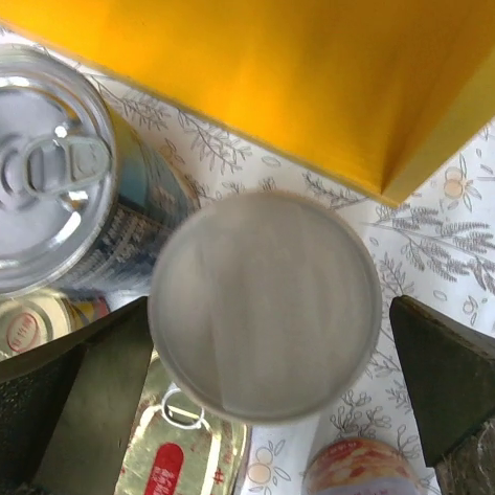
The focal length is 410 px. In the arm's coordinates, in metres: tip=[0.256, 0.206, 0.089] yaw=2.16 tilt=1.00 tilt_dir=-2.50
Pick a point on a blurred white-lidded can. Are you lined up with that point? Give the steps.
Blurred white-lidded can: pixel (265, 304)
Spot straight below the gripper: (274, 307)
Gap right in the image ≈ 0.002 m
Gap up in the image ≈ 0.001 m
Image right, in the arm's axes = (cos(yaw), sin(yaw)) = (cos(2.16), sin(2.16)) = (-0.556, 0.831)
Image up, in the arm's axes = (-sin(yaw), cos(yaw)) = (-0.831, -0.556)
Move = gap right · image right + gap up · image up = 0.002 · (-0.556, 0.831) + 0.001 · (-0.831, -0.556) = (-0.002, 0.001) m
Target = tip + move = (0.256, 0.206) + (-0.002, 0.001) = (0.254, 0.207) m
Distance to move = √((-0.002)² + 0.001²) = 0.002 m
Lined up (within 0.02 m)? 0.002 < 0.02, so yes
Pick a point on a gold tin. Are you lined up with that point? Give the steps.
Gold tin: pixel (179, 460)
Spot straight below the gripper: (274, 307)
Gap right in the image ≈ -0.049 m
Gap up in the image ≈ -0.072 m
Image right, in the arm's axes = (cos(yaw), sin(yaw)) = (cos(2.16), sin(2.16)) = (-0.556, 0.831)
Image up, in the arm's axes = (-sin(yaw), cos(yaw)) = (-0.831, -0.556)
Move = gap right · image right + gap up · image up = -0.049 · (-0.556, 0.831) + (-0.072) · (-0.831, -0.556) = (0.087, -0.001) m
Target = tip + move = (0.256, 0.206) + (0.087, -0.001) = (0.343, 0.205) m
Distance to move = √(0.087² + (-0.001)²) = 0.087 m
Lined up (within 0.02 m)? 0.087 ≥ 0.02, so no
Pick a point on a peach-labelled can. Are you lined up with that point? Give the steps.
Peach-labelled can: pixel (362, 476)
Spot straight below the gripper: (274, 307)
Gap right in the image ≈ 0.035 m
Gap up in the image ≈ -0.075 m
Image right, in the arm's axes = (cos(yaw), sin(yaw)) = (cos(2.16), sin(2.16)) = (-0.556, 0.831)
Image up, in the arm's axes = (-sin(yaw), cos(yaw)) = (-0.831, -0.556)
Move = gap right · image right + gap up · image up = 0.035 · (-0.556, 0.831) + (-0.075) · (-0.831, -0.556) = (0.043, 0.071) m
Target = tip + move = (0.256, 0.206) + (0.043, 0.071) = (0.299, 0.277) m
Distance to move = √(0.043² + 0.071²) = 0.083 m
Lined up (within 0.02 m)? 0.083 ≥ 0.02, so no
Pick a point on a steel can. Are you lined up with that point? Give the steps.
Steel can: pixel (22, 167)
Spot straight below the gripper: (274, 307)
Gap right in the image ≈ -0.082 m
Gap up in the image ≈ 0.046 m
Image right, in the arm's axes = (cos(yaw), sin(yaw)) = (cos(2.16), sin(2.16)) = (-0.556, 0.831)
Image up, in the arm's axes = (-sin(yaw), cos(yaw)) = (-0.831, -0.556)
Move = gap right · image right + gap up · image up = -0.082 · (-0.556, 0.831) + 0.046 · (-0.831, -0.556) = (0.007, -0.094) m
Target = tip + move = (0.256, 0.206) + (0.007, -0.094) = (0.263, 0.112) m
Distance to move = √(0.007² + (-0.094)²) = 0.094 m
Lined up (within 0.02 m)? 0.094 ≥ 0.02, so no
